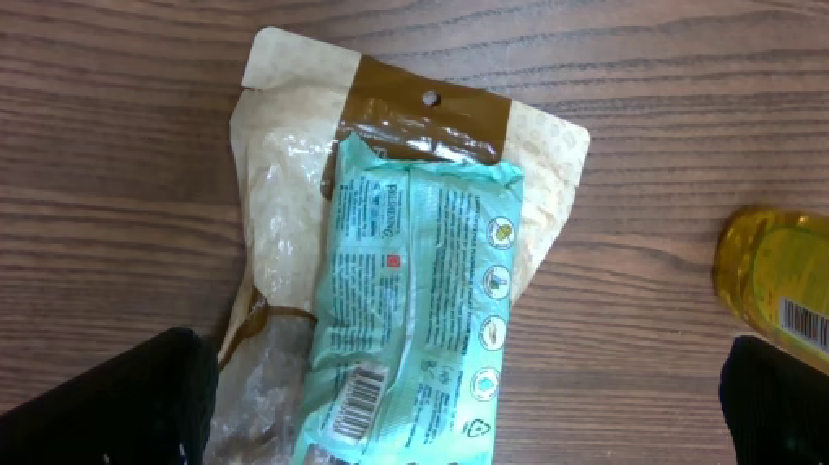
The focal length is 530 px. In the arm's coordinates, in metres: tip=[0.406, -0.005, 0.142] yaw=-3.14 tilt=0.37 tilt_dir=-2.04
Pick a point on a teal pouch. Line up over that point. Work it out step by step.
Teal pouch: at (421, 234)
Spot straight below the gripper: (408, 228)
Error right in the picture ≈ 0.005 m
Error up in the picture ≈ -0.003 m
Picture right, in the arm's axes = (cos(yaw), sin(yaw)) = (cos(-3.14), sin(-3.14)) = (-1.000, -0.002)
Picture up, in the arm's axes = (-sin(yaw), cos(yaw)) = (0.002, -1.000)
Move = error right * picture right + error up * picture up = 0.005 * (-1.000, -0.002) + (-0.003) * (0.002, -1.000) = (-0.005, 0.003) m
Goal = tip + move = (0.406, -0.005) + (-0.005, 0.003) = (0.401, -0.002) m
Length of the move = sqrt((-0.005)^2 + 0.003^2) = 0.006 m
Lined up to begin with (within 0.02 m)? 0.006 < 0.02, so yes
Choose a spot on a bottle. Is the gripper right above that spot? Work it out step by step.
Bottle: at (820, 280)
Spot straight below the gripper: (408, 228)
Error right in the picture ≈ 0.168 m
Error up in the picture ≈ -0.023 m
Picture right, in the arm's axes = (cos(yaw), sin(yaw)) = (cos(-3.14), sin(-3.14)) = (-1.000, -0.002)
Picture up, in the arm's axes = (-sin(yaw), cos(yaw)) = (0.002, -1.000)
Move = error right * picture right + error up * picture up = 0.168 * (-1.000, -0.002) + (-0.023) * (0.002, -1.000) = (-0.168, 0.023) m
Goal = tip + move = (0.406, -0.005) + (-0.168, 0.023) = (0.238, 0.018) m
Length of the move = sqrt((-0.168)^2 + 0.023^2) = 0.170 m
Lined up (within 0.02 m)? 0.170 >= 0.02, so no
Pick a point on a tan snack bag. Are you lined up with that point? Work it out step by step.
Tan snack bag: at (324, 93)
Spot straight below the gripper: (408, 228)
Error right in the picture ≈ -0.032 m
Error up in the picture ≈ 0.050 m
Picture right, in the arm's axes = (cos(yaw), sin(yaw)) = (cos(-3.14), sin(-3.14)) = (-1.000, -0.002)
Picture up, in the arm's axes = (-sin(yaw), cos(yaw)) = (0.002, -1.000)
Move = error right * picture right + error up * picture up = -0.032 * (-1.000, -0.002) + 0.050 * (0.002, -1.000) = (0.032, -0.050) m
Goal = tip + move = (0.406, -0.005) + (0.032, -0.050) = (0.438, -0.055) m
Length of the move = sqrt(0.032^2 + (-0.050)^2) = 0.059 m
Lined up (within 0.02 m)? 0.059 >= 0.02, so no
